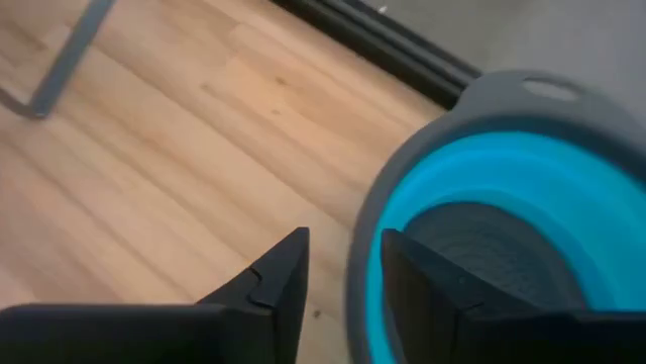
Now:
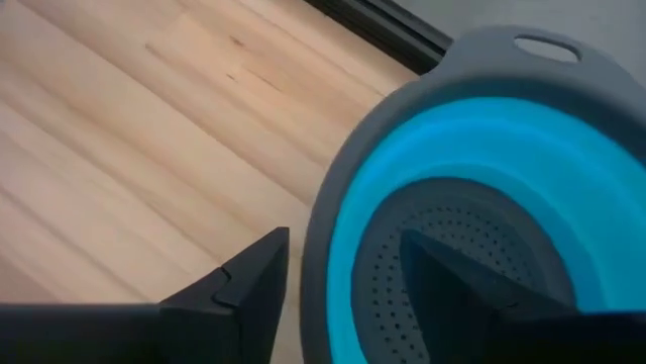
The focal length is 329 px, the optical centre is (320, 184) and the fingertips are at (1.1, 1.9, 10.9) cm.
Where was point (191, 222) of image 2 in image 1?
[239, 238]
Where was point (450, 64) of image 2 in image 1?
[470, 103]
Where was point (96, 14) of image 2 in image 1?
[160, 58]
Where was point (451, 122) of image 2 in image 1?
[474, 155]
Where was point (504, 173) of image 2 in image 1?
[519, 200]
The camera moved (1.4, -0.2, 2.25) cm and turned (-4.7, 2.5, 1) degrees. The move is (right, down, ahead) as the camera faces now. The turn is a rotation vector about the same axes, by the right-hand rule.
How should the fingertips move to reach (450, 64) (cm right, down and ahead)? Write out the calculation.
In image 1: (470, 103)
Lens distortion: small
Corrected for the turn = (470, 103) rotated by (4.7, -2.5, -1) degrees = (455, 73)
Shift in y = 73 - 64 = 9 px, too small to triangulate
Estimated depth ≈ 14.0 cm
Right of the camera = (x - centre x) × depth / focal length = (450 - 320) × 14.0 / 329 = 5.5 cm
Down from the camera = (y - centre y) × depth / focal length = (64 - 184) × 14.0 / 329 = -5.1 cm
Offset = (right, down, depth) - fingertips = (5.5, -5.1, 14.0) - (1.1, 1.9, 10.9) = (4.4, -7.0, 3.1) cm
Would closing now pinch that exact spot? no
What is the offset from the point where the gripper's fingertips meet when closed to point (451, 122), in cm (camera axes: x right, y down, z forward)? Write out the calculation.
In image 1: (474, 155)
Lens distortion: small
Corrected for the turn = (474, 155) rotated by (4.7, -2.5, -1) degrees = (458, 126)
Shift in x = 458 - 451 = 7 px, too small to triangulate
Estimated depth ≈ 15.6 cm
Right of the camera = (x - centre x) × depth / focal length = (451 - 320) × 15.6 / 329 = 6.2 cm
Down from the camera = (y - centre y) × depth / focal length = (122 - 184) × 15.6 / 329 = -2.9 cm
Offset = (right, down, depth) - fingertips = (6.2, -2.9, 15.6) - (1.1, 1.9, 10.9) = (5.1, -4.8, 4.7) cm
Would closing now pinch that exact spot? no
